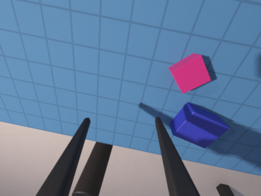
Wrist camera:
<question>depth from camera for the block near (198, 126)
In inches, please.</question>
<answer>It's 7.0 inches away.</answer>
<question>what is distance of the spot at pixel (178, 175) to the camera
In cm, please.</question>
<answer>Maybe 8.9 centimeters.</answer>
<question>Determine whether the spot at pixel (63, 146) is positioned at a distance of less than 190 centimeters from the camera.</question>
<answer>yes</answer>
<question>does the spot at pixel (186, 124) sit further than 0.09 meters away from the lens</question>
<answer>yes</answer>
